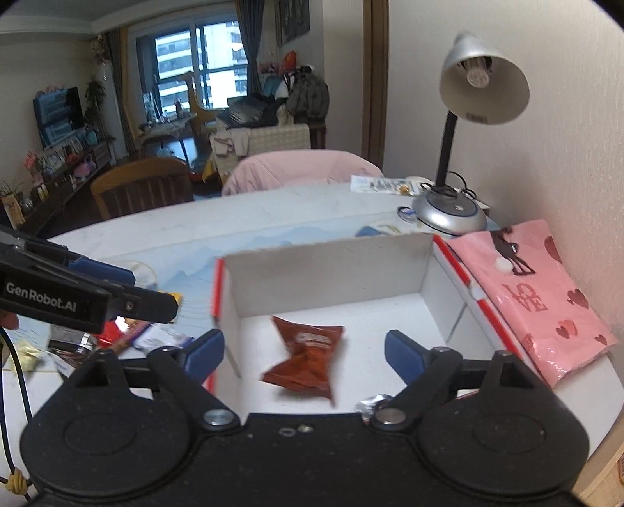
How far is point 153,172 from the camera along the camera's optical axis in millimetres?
984

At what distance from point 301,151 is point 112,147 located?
14.538 feet

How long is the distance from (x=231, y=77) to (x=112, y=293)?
5.033 m

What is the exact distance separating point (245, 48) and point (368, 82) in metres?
3.079

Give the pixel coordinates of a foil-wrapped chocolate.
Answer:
(371, 406)

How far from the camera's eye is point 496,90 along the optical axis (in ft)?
1.005

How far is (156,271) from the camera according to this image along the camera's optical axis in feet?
1.608

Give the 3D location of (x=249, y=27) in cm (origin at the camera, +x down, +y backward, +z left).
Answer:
(-374.8, -336.2, 89.4)

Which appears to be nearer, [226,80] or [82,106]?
[82,106]

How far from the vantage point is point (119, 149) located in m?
3.755

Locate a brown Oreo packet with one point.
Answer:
(308, 359)

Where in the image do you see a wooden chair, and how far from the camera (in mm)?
[144,191], 1033 mm

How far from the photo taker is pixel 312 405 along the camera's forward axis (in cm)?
29.8

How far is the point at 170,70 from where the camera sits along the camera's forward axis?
361.2 cm

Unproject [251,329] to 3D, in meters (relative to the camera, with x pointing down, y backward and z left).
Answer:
(0.085, -0.386, 0.075)

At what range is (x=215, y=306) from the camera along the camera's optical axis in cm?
27.8

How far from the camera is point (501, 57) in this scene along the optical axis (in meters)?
0.233

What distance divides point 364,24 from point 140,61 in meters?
3.969

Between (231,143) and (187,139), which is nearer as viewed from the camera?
(231,143)

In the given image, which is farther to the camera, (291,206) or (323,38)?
(323,38)

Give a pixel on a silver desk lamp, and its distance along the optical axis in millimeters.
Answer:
(449, 215), 555 millimeters
